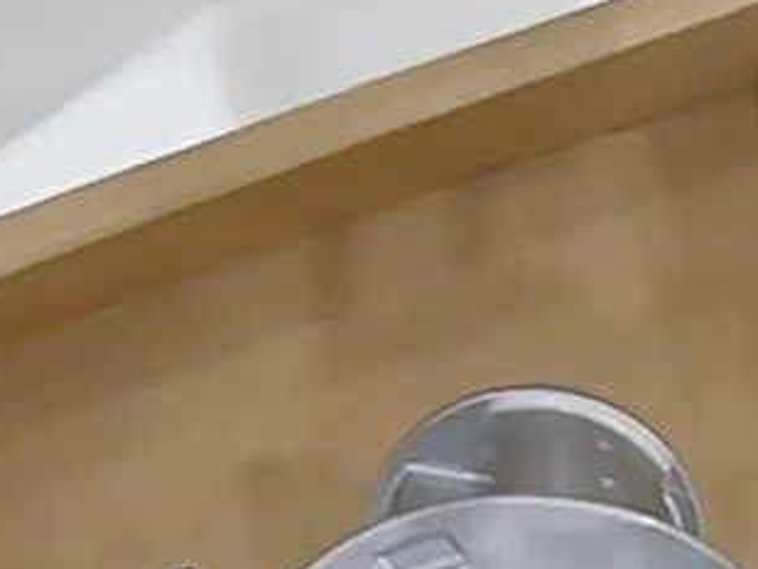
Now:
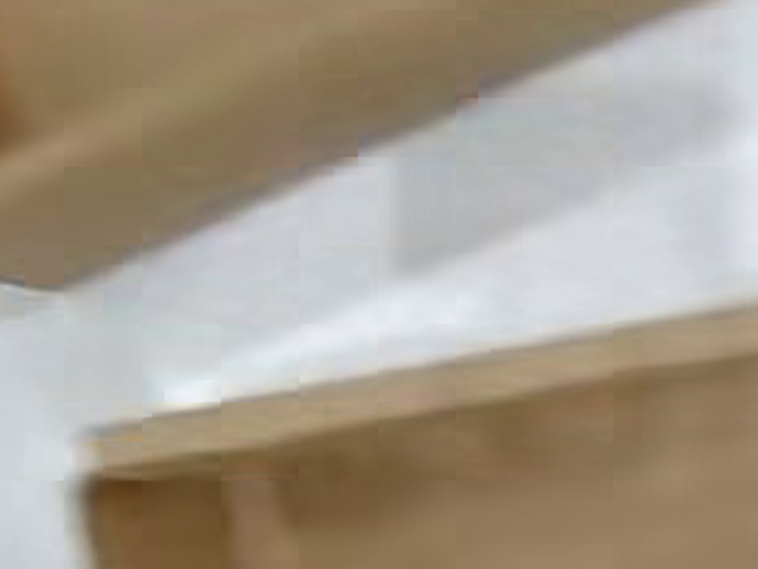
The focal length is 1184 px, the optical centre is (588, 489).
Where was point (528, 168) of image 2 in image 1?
[43, 41]
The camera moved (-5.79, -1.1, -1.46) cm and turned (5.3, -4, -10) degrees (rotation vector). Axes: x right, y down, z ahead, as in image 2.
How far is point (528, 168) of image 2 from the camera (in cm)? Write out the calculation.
Same point in image 1: (43, 41)
Lens distortion: too large to triangulate
Estimated depth ≈ 23.9 cm
